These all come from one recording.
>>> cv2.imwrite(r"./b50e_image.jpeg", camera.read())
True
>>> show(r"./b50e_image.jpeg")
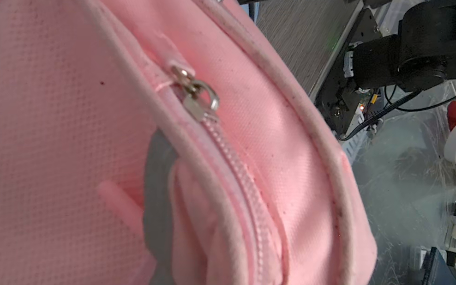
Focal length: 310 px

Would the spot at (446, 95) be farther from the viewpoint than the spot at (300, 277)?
yes
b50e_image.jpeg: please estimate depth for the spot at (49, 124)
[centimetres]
around 10.0 centimetres
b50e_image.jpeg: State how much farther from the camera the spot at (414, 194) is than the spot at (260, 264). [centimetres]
around 51.5 centimetres
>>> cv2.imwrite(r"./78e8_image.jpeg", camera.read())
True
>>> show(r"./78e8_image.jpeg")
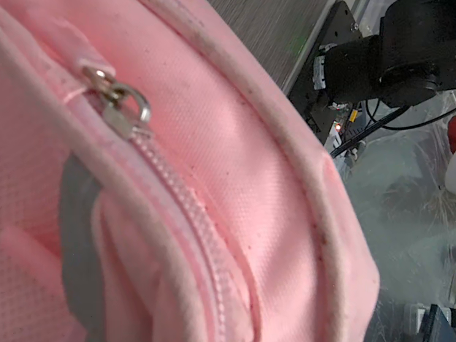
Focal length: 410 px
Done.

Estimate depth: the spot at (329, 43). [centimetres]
around 49.2 centimetres
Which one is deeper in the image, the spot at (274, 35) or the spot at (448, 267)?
the spot at (448, 267)
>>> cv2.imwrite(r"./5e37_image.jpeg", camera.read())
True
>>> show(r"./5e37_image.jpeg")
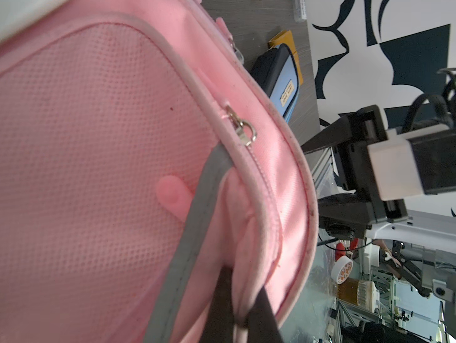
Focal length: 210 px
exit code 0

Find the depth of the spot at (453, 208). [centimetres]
around 58.5 centimetres
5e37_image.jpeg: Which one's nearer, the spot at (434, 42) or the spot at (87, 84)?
the spot at (87, 84)
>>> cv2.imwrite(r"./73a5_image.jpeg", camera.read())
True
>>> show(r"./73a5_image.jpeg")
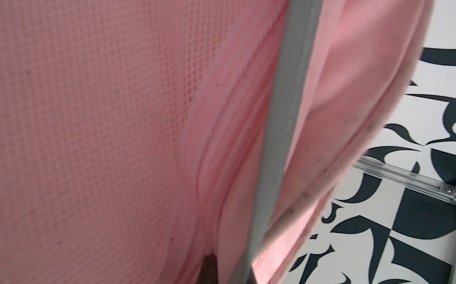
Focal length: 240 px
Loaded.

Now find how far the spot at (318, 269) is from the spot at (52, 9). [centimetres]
around 80.8 centimetres
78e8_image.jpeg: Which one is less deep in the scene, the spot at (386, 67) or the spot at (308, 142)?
the spot at (308, 142)
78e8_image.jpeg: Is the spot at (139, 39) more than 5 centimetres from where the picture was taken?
yes
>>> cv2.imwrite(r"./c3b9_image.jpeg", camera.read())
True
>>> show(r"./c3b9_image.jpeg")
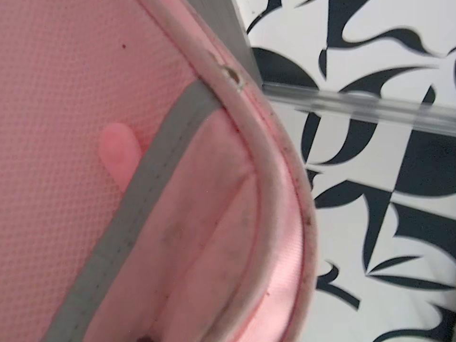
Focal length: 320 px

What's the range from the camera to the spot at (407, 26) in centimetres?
around 54.5 centimetres
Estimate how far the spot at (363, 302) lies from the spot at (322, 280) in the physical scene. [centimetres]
around 7.5 centimetres
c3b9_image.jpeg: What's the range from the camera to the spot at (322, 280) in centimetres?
around 69.0 centimetres
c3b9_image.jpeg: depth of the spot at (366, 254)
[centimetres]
around 68.6 centimetres
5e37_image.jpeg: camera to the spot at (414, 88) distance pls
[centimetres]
around 51.6 centimetres
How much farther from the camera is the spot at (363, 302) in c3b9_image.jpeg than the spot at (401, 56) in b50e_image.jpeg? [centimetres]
28.3 centimetres
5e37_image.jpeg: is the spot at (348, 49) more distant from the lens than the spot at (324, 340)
no
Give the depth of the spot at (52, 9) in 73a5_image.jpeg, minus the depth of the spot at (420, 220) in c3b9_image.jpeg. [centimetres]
-61.8 centimetres
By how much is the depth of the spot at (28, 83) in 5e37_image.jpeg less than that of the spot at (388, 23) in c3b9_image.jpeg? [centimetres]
46.3 centimetres
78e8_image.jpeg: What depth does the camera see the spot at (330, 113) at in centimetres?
around 48.6 centimetres
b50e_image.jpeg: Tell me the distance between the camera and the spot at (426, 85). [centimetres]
around 38.6 centimetres
